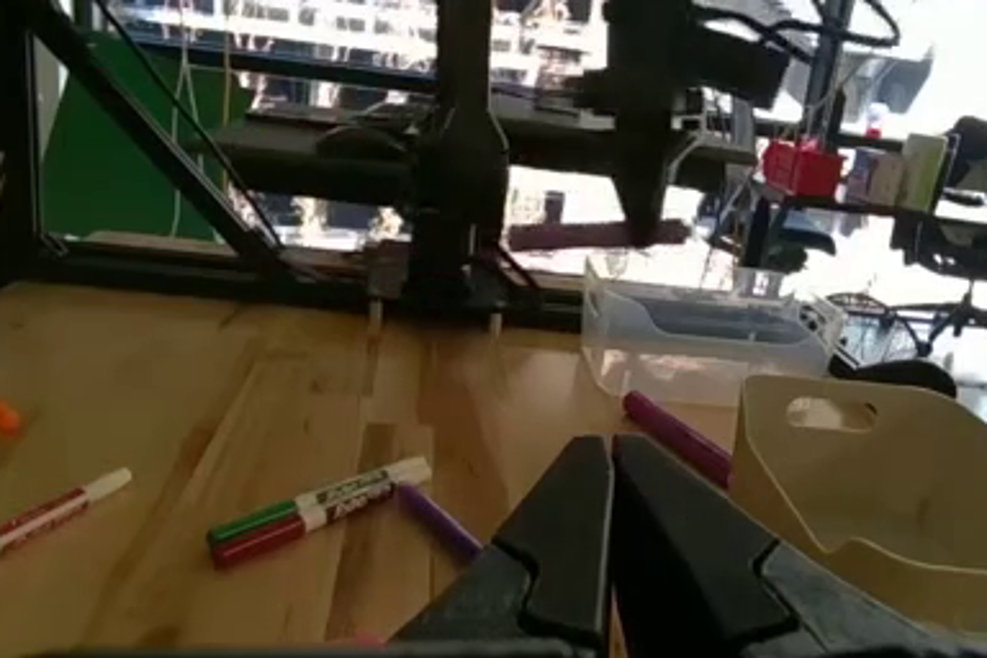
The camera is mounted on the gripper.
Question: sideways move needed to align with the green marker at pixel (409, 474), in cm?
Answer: 8.4 cm left

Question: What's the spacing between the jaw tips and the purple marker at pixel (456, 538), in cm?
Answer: 33.3 cm

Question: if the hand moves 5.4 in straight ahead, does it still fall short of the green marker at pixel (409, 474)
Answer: Yes

